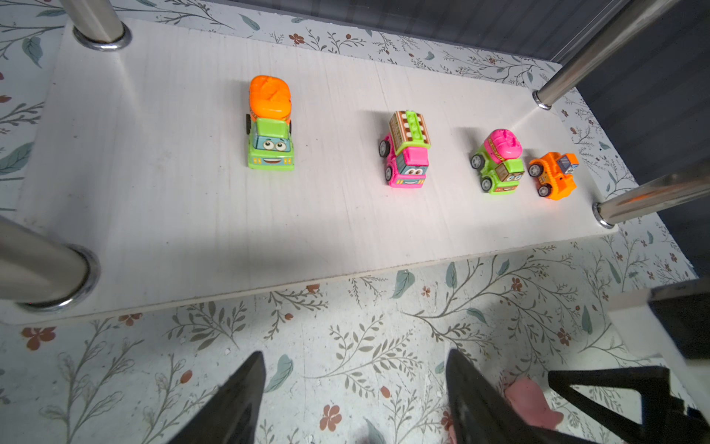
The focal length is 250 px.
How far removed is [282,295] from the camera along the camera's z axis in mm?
210

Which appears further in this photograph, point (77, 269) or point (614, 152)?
point (614, 152)

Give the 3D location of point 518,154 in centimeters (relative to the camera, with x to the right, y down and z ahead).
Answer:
(14.4, -5.6, 21.9)

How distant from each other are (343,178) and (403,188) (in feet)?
0.170

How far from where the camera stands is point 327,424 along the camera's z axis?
7.37 inches

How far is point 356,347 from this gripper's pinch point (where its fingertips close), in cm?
12.9

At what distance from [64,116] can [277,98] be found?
0.124 m

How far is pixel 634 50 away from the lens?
1.624ft

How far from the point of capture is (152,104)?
165 mm

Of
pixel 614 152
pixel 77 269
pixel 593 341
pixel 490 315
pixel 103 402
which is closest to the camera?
pixel 77 269

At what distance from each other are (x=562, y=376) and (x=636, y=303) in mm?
121

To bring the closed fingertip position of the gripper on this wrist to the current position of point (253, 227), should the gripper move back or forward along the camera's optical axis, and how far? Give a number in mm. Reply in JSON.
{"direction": "forward", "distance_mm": 64}

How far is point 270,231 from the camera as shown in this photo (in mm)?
160

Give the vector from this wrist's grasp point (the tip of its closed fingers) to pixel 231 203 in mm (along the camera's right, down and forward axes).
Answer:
(-78, -62, 64)

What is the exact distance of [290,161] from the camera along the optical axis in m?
0.169

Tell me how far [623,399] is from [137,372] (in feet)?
1.551

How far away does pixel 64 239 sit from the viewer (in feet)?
0.413

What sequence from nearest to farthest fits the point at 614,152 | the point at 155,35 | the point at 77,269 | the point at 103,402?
the point at 77,269 → the point at 103,402 → the point at 155,35 → the point at 614,152

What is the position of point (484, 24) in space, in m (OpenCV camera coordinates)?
(0.243, -0.348, 0.468)

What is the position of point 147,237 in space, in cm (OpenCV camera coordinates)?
(-11.5, 0.8, 13.8)

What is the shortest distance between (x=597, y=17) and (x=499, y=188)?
1.965 ft

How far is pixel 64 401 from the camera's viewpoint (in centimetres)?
15.0

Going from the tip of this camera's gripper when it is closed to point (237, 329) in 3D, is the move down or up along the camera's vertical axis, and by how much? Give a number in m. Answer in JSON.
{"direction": "down", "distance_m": 0.026}

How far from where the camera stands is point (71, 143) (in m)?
0.142

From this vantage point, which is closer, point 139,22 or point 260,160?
point 260,160

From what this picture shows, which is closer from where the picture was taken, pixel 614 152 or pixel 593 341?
pixel 593 341

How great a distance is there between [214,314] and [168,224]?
0.080m
